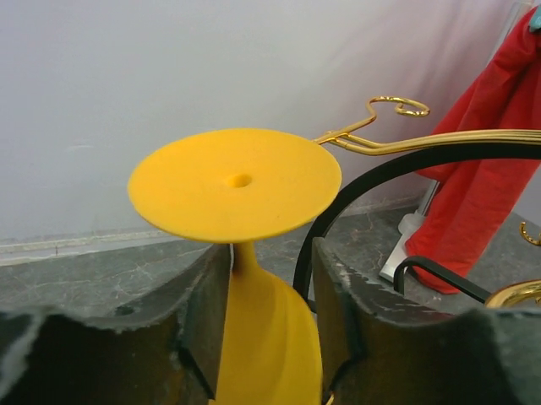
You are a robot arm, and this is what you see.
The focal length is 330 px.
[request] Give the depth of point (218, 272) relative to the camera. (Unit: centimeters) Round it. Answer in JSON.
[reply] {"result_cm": 11}
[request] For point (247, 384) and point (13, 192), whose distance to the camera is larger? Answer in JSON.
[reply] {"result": "point (13, 192)"}
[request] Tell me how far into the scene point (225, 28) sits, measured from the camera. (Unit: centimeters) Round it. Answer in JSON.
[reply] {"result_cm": 36}
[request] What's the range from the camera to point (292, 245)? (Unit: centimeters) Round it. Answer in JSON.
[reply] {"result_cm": 51}
